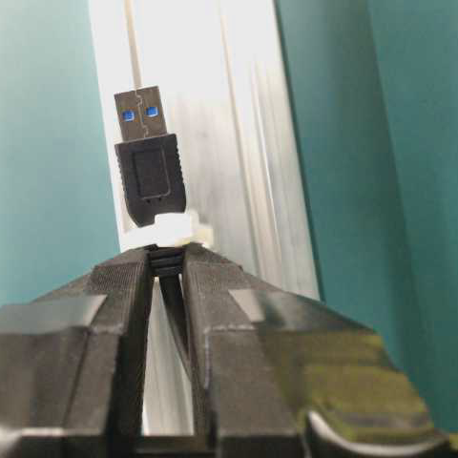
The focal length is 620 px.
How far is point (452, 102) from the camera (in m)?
0.233
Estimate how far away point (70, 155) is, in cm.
22.2
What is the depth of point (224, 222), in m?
0.203
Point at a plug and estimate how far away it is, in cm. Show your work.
Location: (148, 153)
Endpoints: (135, 89), (159, 213)
Apparent size = √((159 − 135)² + (213 − 89)²) = 126 px
Real size ≈ 3.3 cm
Distance = focal length × real size / apparent size = 620 × 3.3 / 126 = 16.2 cm
